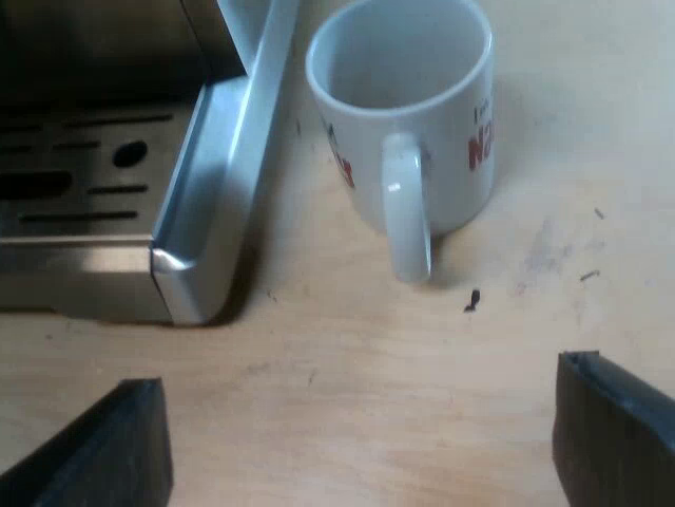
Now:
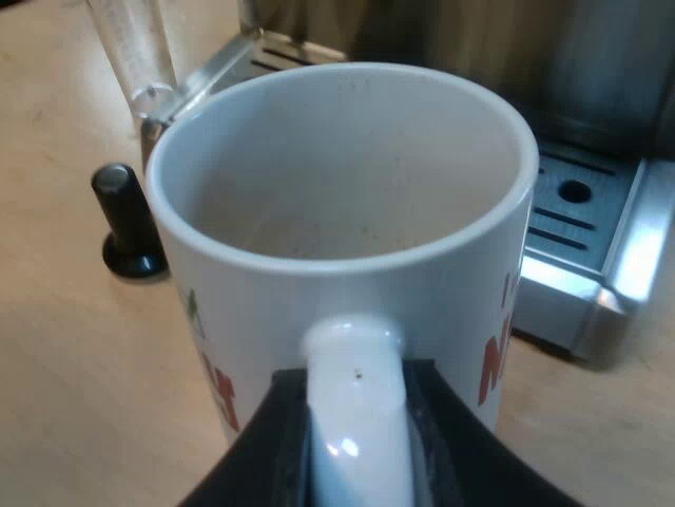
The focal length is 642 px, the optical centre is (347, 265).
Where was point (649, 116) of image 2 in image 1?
[180, 42]
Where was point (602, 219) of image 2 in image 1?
[156, 174]
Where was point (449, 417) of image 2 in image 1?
on the gripper
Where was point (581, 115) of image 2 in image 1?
[127, 65]
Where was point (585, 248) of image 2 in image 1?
[136, 214]
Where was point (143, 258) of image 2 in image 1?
out of view
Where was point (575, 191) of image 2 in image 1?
[129, 154]
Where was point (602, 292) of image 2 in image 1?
[155, 255]
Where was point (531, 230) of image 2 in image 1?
[85, 217]
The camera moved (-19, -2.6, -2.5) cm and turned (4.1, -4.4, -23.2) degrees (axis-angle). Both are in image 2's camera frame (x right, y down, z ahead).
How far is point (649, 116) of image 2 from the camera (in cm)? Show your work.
Match in image 1: (180, 42)
Lens distortion: small
Corrected for the turn = (180, 42) rotated by (-4.1, 4.4, 23.2) degrees = (322, 57)
Shift in x = 322 − 649 = -327 px
Pixels from centre = 322 − 347 = -25 px
Depth = (focal length × move right − pixels from centre × move ahead) / shift = (642 × (-19) − (-25) × (-2.5)) / (-327) = (-12198 − 62.5) / (-327) = -12260.5 / (-327) = 37.5 cm
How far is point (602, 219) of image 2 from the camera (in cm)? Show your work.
Match in image 1: (156, 174)
Lens distortion: small
Corrected for the turn = (156, 174) rotated by (-4.1, 4.4, 23.2) degrees = (250, 164)
Shift in x = 250 − 602 = -352 px
Pixels from centre = 250 − 347 = -97 px
Depth = (focal length × move right − pixels from centre × move ahead) / shift = (642 × (-19) − (-97) × (-2.5)) / (-352) = (-12198 − 242.5) / (-352) = -12440.5 / (-352) = 35.3 cm
